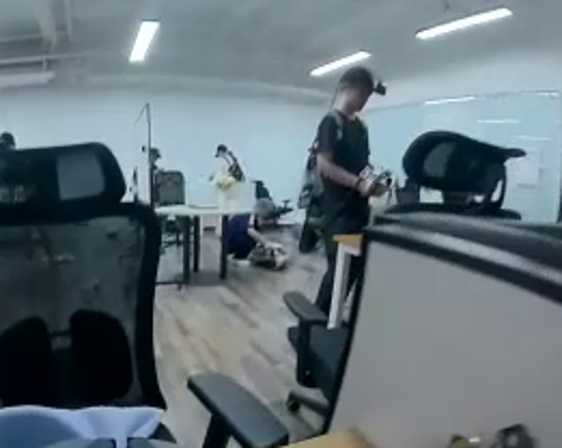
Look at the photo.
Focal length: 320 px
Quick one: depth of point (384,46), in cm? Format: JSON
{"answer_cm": 514.7}
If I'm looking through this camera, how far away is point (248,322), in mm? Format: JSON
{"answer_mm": 2470}
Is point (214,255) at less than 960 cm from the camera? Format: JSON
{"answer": true}
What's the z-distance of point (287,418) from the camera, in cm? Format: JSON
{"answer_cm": 144.0}
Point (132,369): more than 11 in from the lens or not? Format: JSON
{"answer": true}
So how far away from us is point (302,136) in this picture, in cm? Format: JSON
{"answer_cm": 652.6}
